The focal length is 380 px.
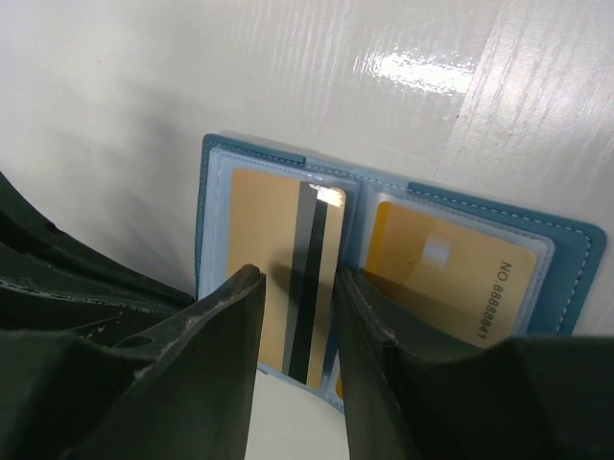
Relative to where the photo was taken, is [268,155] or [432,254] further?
[268,155]

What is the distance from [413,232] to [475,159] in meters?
0.031

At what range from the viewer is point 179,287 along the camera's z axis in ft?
0.713

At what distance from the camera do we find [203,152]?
0.188 metres

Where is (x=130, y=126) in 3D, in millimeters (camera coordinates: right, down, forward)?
(-103, -60, 222)

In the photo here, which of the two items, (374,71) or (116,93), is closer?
(374,71)

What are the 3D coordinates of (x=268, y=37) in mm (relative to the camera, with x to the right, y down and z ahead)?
(-15, -80, 159)

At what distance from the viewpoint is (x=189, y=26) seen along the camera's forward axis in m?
0.184

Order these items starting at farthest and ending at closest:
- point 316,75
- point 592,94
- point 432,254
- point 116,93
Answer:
1. point 116,93
2. point 316,75
3. point 432,254
4. point 592,94

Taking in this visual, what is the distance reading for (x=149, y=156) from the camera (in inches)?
8.50

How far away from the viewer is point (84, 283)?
168mm

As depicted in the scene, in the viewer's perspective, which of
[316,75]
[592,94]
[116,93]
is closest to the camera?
[592,94]

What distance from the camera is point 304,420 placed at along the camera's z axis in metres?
0.177

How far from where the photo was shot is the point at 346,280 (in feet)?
0.407

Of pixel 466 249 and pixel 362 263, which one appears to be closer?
pixel 466 249

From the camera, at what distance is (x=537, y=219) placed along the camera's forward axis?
0.369 ft

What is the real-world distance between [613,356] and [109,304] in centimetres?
18.3

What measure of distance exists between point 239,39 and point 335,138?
2.65 inches

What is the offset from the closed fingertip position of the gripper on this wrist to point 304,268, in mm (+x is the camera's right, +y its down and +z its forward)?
(2, -2, 4)

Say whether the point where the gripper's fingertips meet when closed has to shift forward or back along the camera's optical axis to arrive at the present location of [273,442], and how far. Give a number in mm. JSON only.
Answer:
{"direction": "forward", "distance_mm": 41}

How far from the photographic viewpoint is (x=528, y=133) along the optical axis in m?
0.111

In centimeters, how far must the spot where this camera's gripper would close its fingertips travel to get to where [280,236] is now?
1.8

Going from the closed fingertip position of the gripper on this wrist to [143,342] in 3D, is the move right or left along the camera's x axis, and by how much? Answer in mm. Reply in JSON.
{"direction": "left", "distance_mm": 28}

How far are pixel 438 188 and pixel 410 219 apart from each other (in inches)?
0.56

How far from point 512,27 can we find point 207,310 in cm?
11.8

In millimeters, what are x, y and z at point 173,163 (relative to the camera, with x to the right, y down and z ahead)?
(-72, -35, 205)
